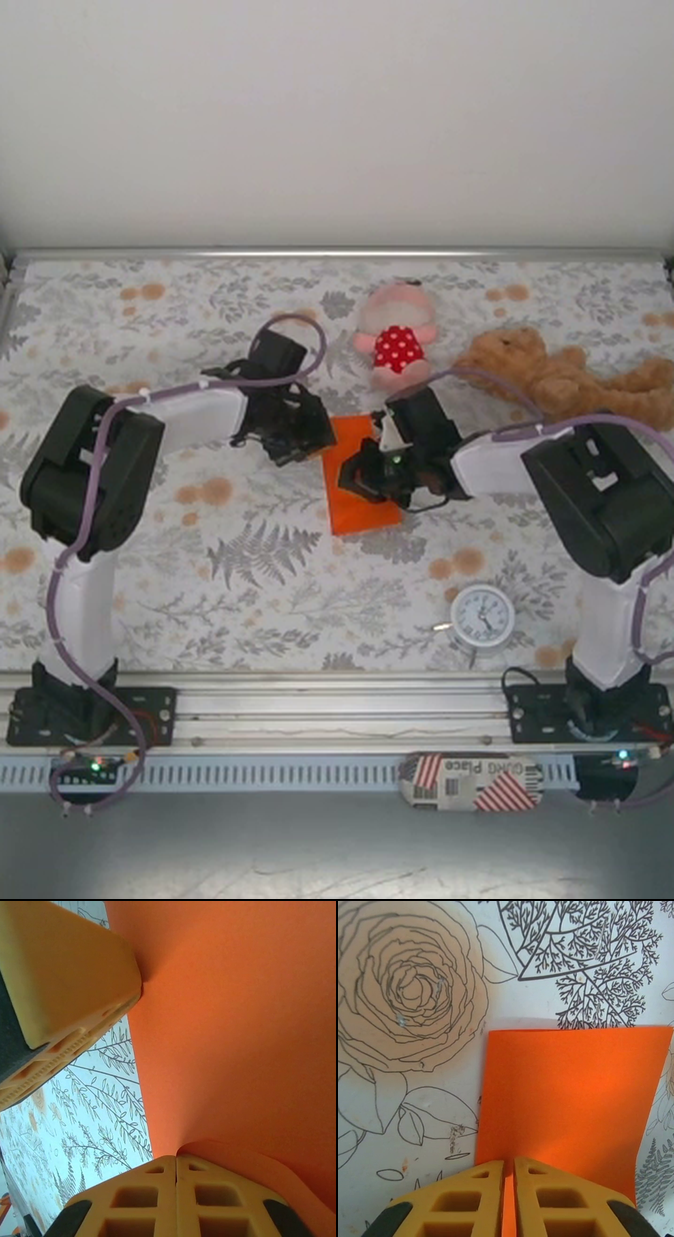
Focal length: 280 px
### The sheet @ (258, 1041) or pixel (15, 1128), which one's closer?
sheet @ (258, 1041)

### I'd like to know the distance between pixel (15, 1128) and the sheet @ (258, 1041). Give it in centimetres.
37.1

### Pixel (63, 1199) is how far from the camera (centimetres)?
24.4

